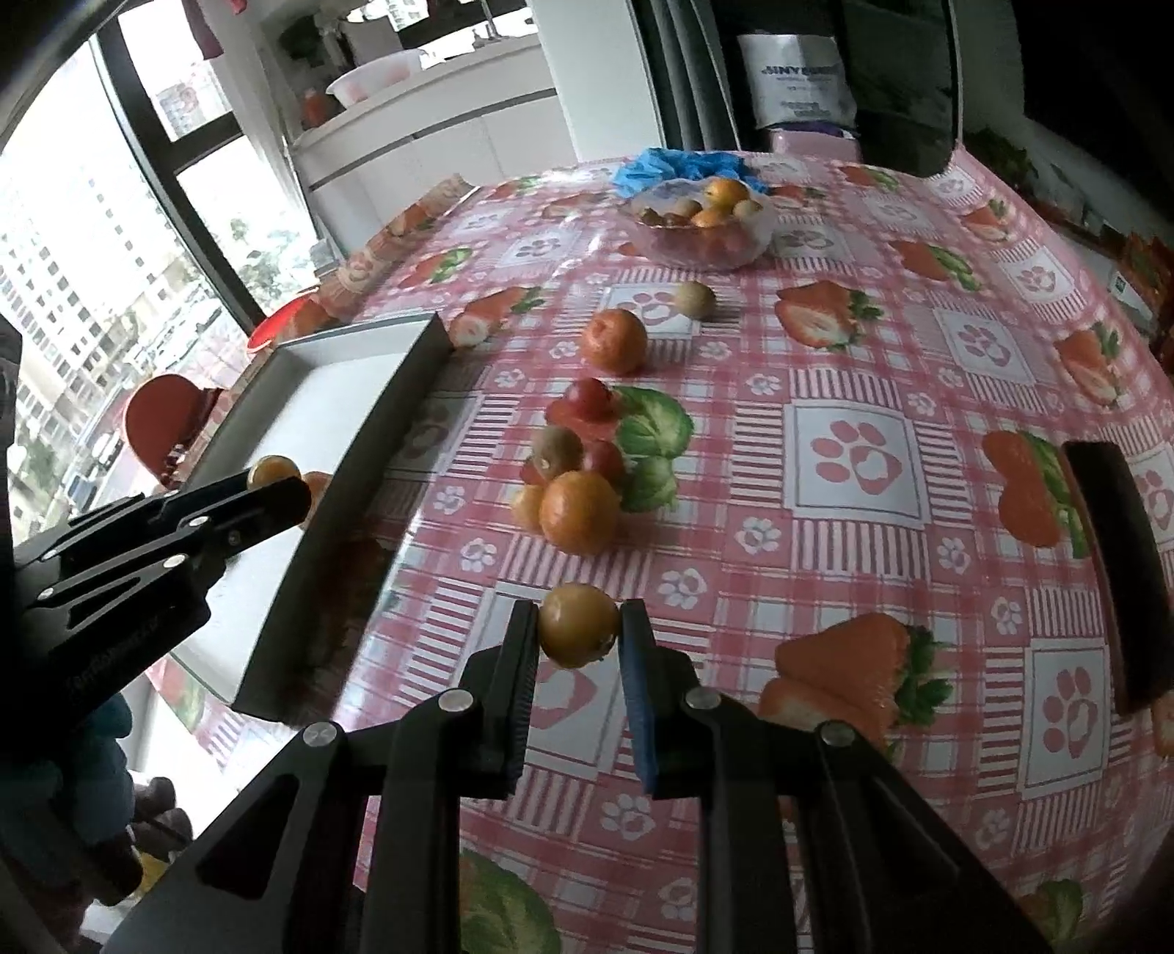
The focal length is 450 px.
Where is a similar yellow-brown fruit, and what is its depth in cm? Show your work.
Pixel: (580, 632)
Endpoints: (578, 583), (578, 668)
Span in pixels = 668 − 583 = 85 px
Real span ≈ 2.2 cm
Distance from the camera = focal length × real span ÷ span in pixels = 450 × 2.2 ÷ 85 = 11.6 cm
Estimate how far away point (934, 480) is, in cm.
16.9
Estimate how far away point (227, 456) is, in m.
0.32
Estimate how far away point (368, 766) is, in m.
0.06
